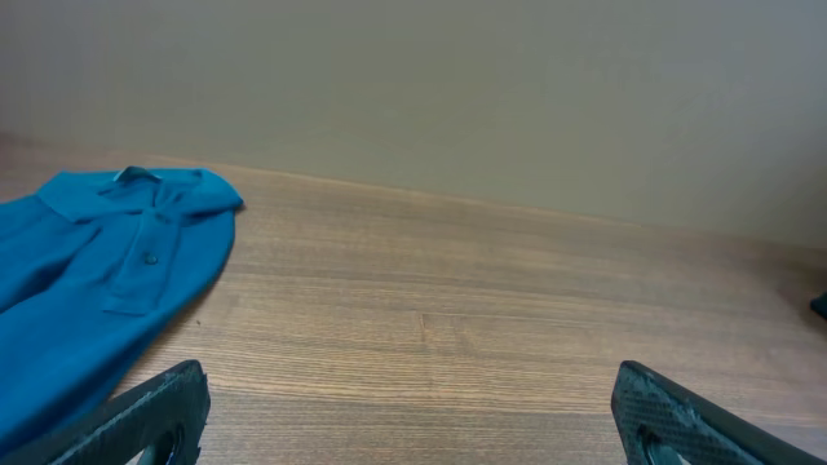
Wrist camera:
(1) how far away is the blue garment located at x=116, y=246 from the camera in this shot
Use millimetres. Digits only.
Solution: 356
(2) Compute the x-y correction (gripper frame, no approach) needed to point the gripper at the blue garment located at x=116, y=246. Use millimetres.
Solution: 254 to the left, 94 down
